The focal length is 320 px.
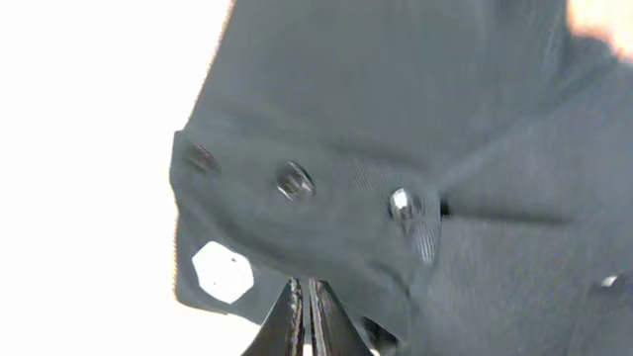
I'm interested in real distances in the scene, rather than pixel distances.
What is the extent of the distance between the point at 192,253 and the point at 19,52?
15.2 centimetres

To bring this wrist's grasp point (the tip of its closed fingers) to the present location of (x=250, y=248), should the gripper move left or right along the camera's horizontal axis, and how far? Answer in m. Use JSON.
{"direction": "left", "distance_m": 0.033}

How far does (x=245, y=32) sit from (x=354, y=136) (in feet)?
0.273

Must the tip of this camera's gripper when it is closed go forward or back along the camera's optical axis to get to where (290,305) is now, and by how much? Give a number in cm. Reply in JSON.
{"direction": "back", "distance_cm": 2.1}

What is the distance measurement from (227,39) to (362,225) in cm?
12.7

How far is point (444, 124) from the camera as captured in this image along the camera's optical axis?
0.175 metres

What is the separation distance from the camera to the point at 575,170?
168mm

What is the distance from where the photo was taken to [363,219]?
175 millimetres

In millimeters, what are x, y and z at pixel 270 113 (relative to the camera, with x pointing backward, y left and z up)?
(-175, 23, 35)

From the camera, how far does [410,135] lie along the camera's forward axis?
17.5 centimetres

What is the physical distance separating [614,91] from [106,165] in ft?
0.897

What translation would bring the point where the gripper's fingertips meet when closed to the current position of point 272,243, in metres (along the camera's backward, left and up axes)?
(-0.077, 0.022, -0.001)

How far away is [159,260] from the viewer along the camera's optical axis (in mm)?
170

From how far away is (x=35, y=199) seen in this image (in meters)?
0.175

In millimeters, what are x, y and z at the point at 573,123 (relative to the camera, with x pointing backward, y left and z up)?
(-170, -139, 29)

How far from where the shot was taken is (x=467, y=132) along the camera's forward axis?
0.175 m

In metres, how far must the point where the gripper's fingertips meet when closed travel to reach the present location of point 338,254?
0.079

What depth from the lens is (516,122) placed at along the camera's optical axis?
0.569 ft

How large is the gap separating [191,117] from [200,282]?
3.49 inches

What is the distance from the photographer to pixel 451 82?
0.570ft

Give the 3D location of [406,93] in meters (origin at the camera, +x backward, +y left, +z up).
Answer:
(-0.174, -0.051, 0.045)
